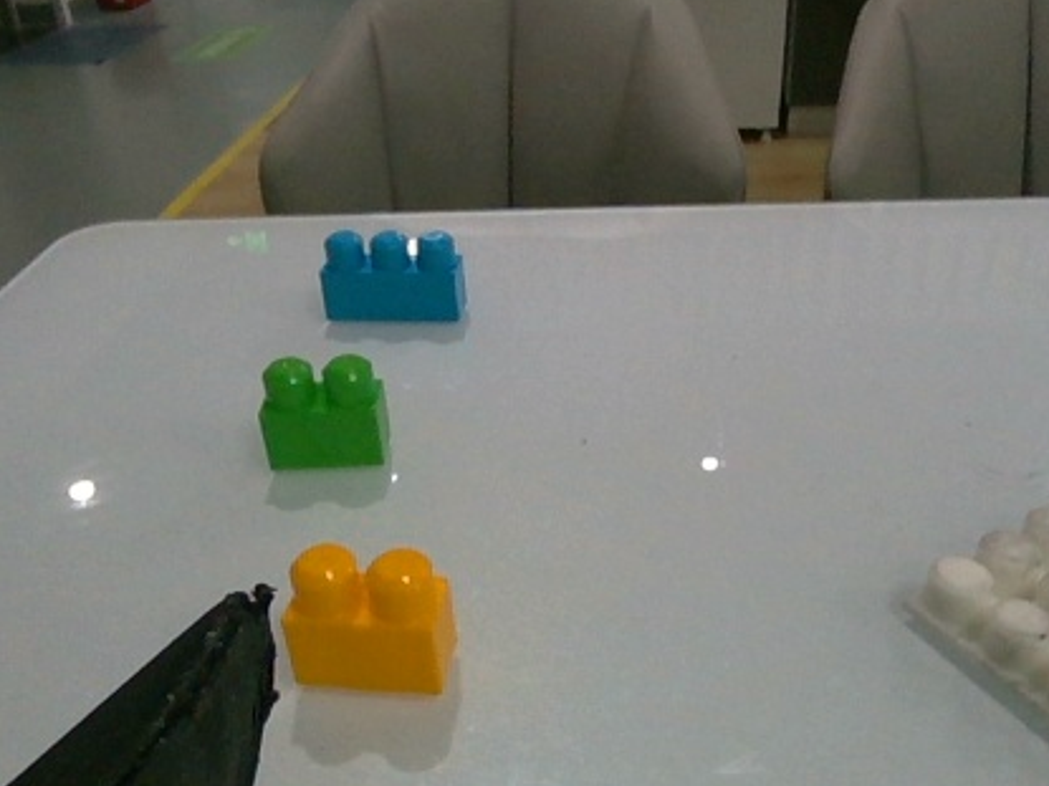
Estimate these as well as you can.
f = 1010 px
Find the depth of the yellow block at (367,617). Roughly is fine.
about 40 cm
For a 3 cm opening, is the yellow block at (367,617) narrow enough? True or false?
false
